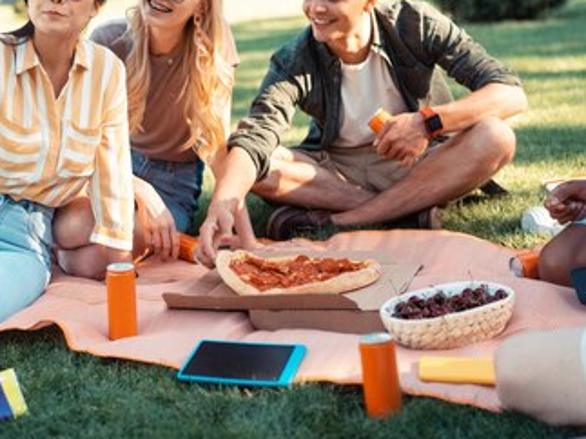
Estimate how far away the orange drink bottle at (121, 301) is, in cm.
387.7
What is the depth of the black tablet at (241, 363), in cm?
346.3
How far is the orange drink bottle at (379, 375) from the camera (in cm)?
305.7
